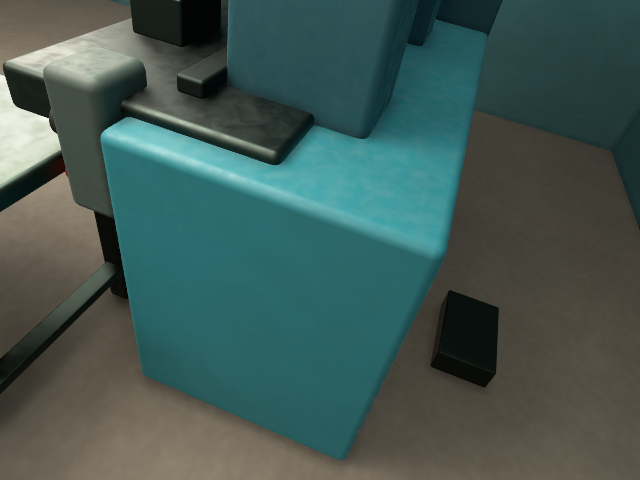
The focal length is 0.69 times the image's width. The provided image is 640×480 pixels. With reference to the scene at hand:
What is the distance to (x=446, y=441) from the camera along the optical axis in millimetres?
1722

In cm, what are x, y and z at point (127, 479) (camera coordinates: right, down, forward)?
(-62.3, 77.5, 144.4)

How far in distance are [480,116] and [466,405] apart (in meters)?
3.057

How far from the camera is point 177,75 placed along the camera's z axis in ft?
3.724

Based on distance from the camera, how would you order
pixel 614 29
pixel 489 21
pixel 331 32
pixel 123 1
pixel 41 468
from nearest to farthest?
pixel 331 32
pixel 41 468
pixel 489 21
pixel 614 29
pixel 123 1

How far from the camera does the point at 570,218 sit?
3.075 metres

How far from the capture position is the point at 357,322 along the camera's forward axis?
1.113m

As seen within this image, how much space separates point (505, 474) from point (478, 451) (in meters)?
0.115

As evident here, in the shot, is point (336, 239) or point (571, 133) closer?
point (336, 239)

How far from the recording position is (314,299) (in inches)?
43.90

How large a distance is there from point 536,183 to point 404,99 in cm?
234.1

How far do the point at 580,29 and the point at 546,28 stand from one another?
25.1cm

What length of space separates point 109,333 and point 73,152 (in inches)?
37.40

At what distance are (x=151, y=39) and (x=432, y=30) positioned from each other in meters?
1.346

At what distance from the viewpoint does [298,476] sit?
1.538 meters

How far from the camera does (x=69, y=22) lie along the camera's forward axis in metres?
4.172

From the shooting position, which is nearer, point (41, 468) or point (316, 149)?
point (316, 149)

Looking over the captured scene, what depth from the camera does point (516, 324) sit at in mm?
2244

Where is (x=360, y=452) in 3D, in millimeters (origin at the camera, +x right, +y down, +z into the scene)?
(148, 778, 1635)

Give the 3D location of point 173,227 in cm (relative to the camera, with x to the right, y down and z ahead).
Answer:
(-37.1, -3.2, 113.0)

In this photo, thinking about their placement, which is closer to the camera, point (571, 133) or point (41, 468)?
point (41, 468)

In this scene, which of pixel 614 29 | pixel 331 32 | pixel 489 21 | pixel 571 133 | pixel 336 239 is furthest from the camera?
pixel 571 133

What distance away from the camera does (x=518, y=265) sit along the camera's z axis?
2598 mm
